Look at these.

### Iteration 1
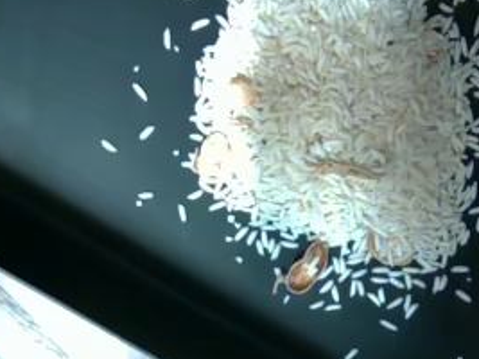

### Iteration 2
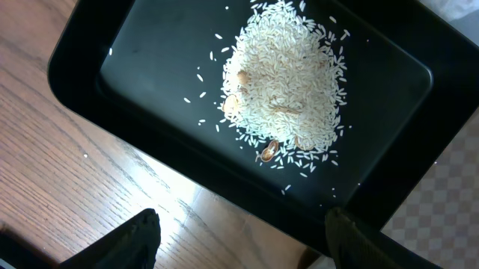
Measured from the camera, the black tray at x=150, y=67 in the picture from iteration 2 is 20 centimeters away.
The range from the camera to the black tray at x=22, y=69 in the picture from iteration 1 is 20 centimeters.
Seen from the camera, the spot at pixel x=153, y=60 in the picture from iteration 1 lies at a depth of 20 centimeters.
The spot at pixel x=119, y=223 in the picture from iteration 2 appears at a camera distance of 23 centimeters.
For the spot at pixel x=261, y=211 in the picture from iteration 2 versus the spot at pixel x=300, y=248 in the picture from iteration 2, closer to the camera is the spot at pixel x=261, y=211 in the picture from iteration 2.
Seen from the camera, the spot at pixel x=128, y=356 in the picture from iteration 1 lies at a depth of 22 centimeters.
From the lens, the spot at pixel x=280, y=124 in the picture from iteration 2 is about 21 centimeters away.
